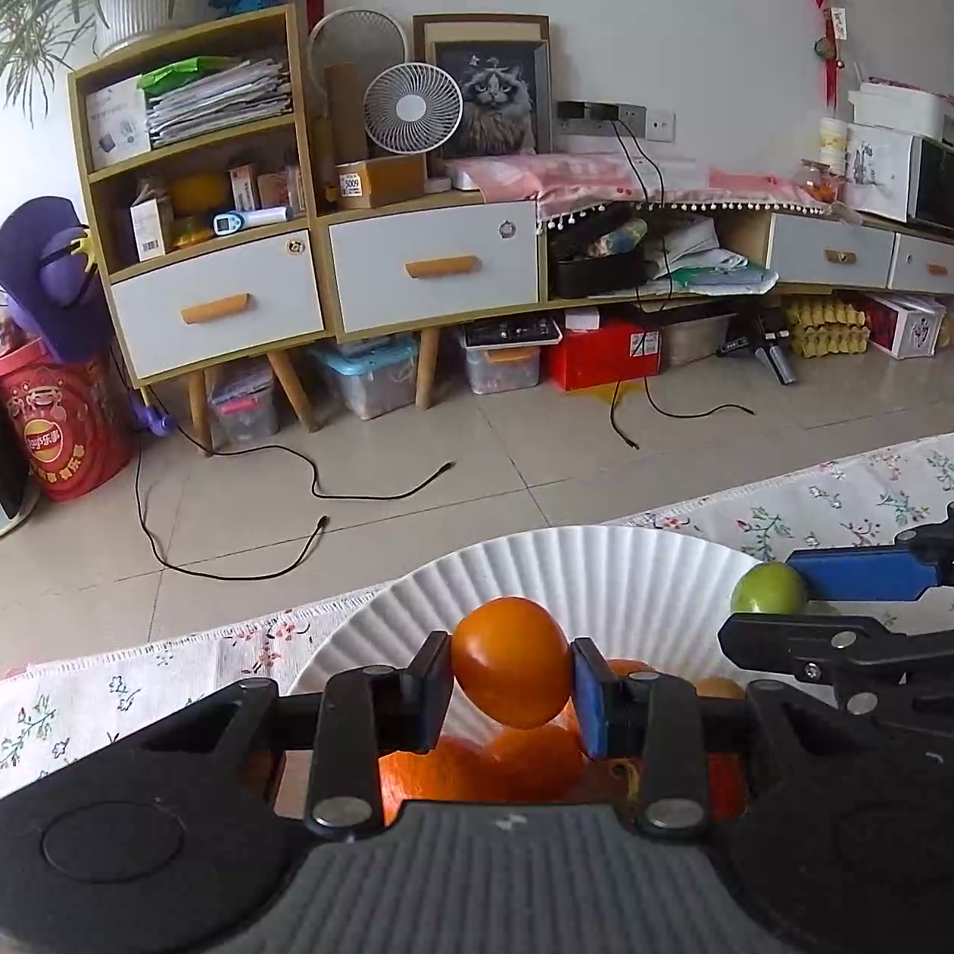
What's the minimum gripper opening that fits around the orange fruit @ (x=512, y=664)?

2.9 centimetres

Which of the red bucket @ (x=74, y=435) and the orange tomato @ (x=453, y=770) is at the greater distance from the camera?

The red bucket

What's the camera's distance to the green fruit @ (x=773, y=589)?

15.5 centimetres

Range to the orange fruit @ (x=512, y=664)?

13.4 centimetres

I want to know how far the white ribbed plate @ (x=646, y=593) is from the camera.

20.7 centimetres

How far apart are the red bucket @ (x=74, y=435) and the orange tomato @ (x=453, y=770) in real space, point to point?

110.7 centimetres

